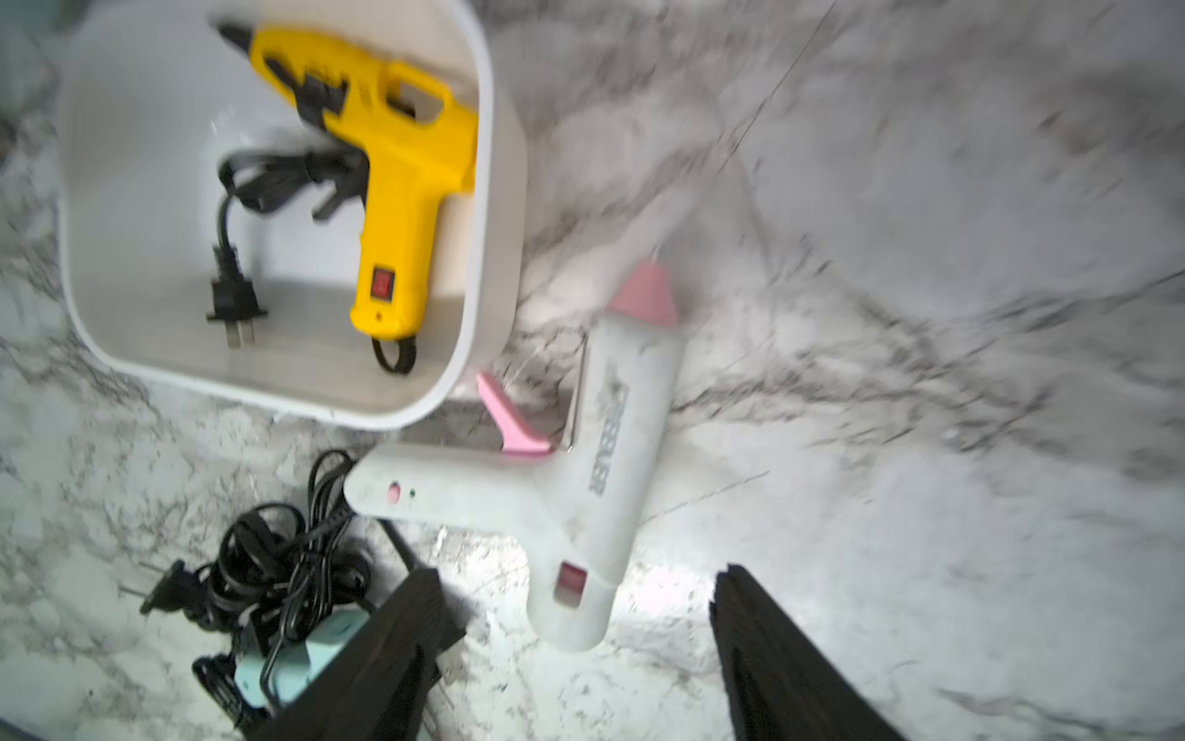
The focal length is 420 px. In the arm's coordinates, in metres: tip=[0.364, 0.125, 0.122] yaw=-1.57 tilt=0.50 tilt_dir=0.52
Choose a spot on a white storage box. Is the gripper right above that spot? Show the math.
White storage box: pixel (166, 101)
Where the gripper would land: (630, 487)
Gap right in the picture: about -0.287 m
Gap up in the picture: about 0.189 m
Picture right, in the arm's axes = (cos(yaw), sin(yaw)) = (cos(-1.57), sin(-1.57)) = (0.001, -1.000)
Picture up, in the arm's axes = (-sin(yaw), cos(yaw)) = (1.000, 0.001)
Move = gap right * picture right + gap up * picture up = -0.287 * (0.001, -1.000) + 0.189 * (1.000, 0.001) = (0.189, 0.287) m
Goal = tip + move = (0.364, 0.125) + (0.189, 0.287) = (0.553, 0.412) m
Length of the move = sqrt(0.189^2 + 0.287^2) = 0.344 m
Lined up (within 0.02 m)? 0.344 >= 0.02, so no
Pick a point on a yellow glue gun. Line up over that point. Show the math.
Yellow glue gun: pixel (368, 99)
Where the gripper would land: (630, 487)
Gap right in the picture: about -0.116 m
Gap up in the picture: about 0.154 m
Picture right, in the arm's axes = (cos(yaw), sin(yaw)) = (cos(-1.57), sin(-1.57)) = (0.001, -1.000)
Picture up, in the arm's axes = (-sin(yaw), cos(yaw)) = (1.000, 0.001)
Move = gap right * picture right + gap up * picture up = -0.116 * (0.001, -1.000) + 0.154 * (1.000, 0.001) = (0.154, 0.116) m
Goal = tip + move = (0.364, 0.125) + (0.154, 0.116) = (0.518, 0.241) m
Length of the move = sqrt(0.154^2 + 0.116^2) = 0.193 m
Lined up before the move (within 0.02 m)? 0.193 >= 0.02, so no
